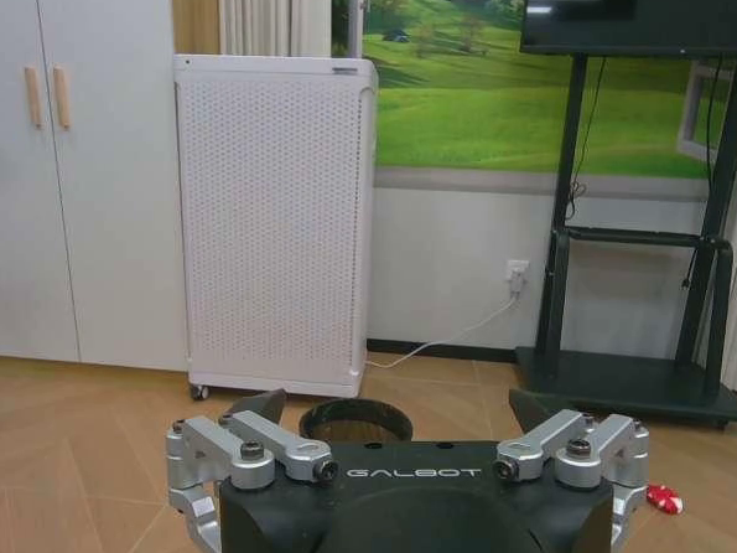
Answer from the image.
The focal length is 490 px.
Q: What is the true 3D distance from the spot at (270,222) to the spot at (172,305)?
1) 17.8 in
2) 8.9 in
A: 1
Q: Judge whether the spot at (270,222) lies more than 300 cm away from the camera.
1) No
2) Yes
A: 1
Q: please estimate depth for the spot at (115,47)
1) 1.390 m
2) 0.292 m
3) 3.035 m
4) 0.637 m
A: 1
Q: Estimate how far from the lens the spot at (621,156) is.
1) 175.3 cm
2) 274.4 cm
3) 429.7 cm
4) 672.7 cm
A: 1
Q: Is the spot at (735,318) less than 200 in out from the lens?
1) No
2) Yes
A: 2
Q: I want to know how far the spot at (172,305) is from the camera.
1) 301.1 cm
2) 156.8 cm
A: 2
